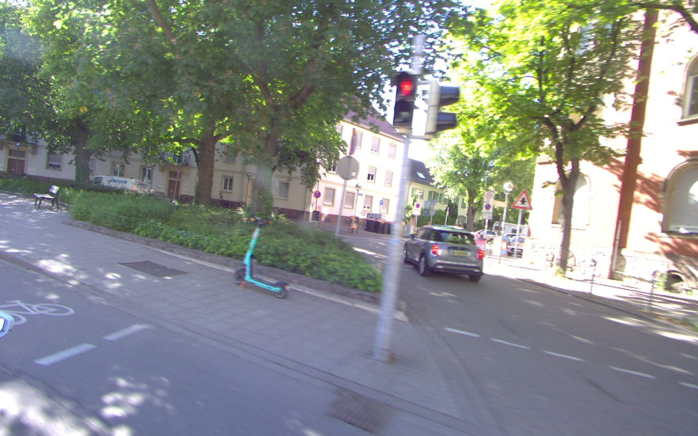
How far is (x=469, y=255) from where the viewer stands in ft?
31.8

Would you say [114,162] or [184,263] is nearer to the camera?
[184,263]

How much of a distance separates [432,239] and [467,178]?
3406 cm

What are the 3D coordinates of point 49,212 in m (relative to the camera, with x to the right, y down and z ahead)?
(-10.44, -0.50, 12.46)

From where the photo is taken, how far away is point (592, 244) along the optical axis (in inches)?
620

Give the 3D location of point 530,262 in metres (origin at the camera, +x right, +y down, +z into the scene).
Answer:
(9.31, 1.71, 18.51)

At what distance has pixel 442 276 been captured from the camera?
10.7 metres

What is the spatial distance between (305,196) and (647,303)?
2754 centimetres

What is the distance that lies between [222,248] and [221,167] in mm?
32349

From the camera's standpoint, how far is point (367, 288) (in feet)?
20.7

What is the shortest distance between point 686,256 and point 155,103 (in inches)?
666

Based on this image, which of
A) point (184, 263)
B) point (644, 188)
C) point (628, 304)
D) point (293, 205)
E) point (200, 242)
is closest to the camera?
point (184, 263)

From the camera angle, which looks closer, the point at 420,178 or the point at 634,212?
the point at 634,212

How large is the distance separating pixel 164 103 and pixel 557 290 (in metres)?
11.4

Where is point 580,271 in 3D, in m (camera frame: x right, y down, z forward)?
(10.30, 1.91, 16.12)

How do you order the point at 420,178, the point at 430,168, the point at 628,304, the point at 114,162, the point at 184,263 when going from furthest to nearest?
the point at 420,178 > the point at 430,168 > the point at 114,162 > the point at 628,304 > the point at 184,263

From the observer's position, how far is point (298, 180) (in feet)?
113

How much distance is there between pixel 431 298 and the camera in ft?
24.8

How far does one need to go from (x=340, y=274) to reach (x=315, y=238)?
2.76 metres

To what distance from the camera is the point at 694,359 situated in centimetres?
536

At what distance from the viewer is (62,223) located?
33.5ft

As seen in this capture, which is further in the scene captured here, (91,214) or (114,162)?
(114,162)

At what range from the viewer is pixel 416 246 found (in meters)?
11.4
